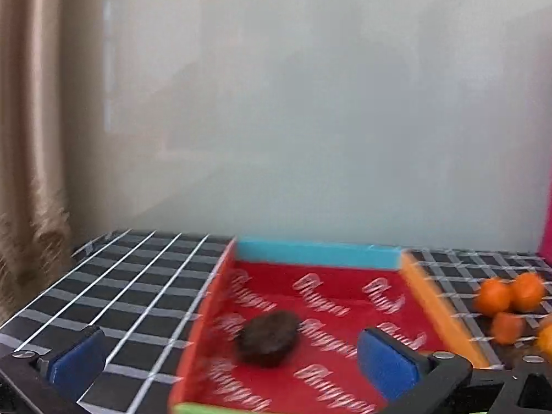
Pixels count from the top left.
Q1. Give your best guess for how wide the dark brown fruit at <268, 337> is. Round it. Use a full sentence.
A1. From the image, the width of the dark brown fruit at <268, 337> is estimated at 5 cm.

Q2. what is distance of the dark brown fruit at <268, 337> to the camera
Round it. Use a full sentence.
A2. The dark brown fruit at <268, 337> lies at roughly 29 cm from the camera.

